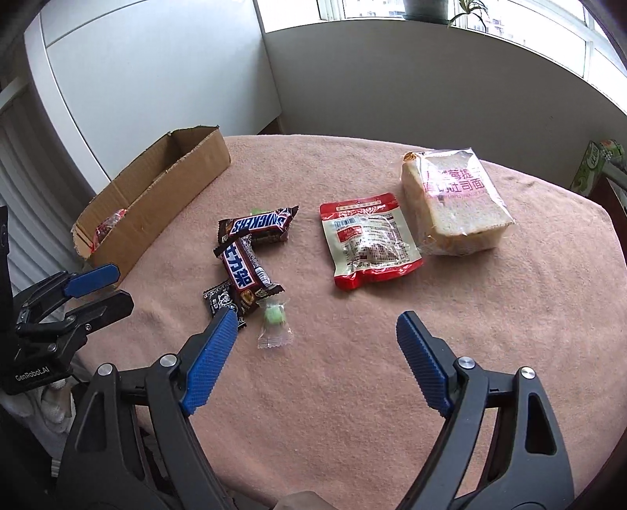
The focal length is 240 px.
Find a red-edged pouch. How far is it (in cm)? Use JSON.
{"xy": [368, 243], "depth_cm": 19.4}
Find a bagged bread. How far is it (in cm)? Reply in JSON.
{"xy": [455, 200], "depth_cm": 18.3}
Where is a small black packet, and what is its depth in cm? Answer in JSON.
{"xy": [221, 300], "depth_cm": 18.8}
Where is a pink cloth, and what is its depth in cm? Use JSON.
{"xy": [353, 392], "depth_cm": 13.8}
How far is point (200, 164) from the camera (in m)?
0.29
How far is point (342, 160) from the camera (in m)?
0.30
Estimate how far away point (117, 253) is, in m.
0.22
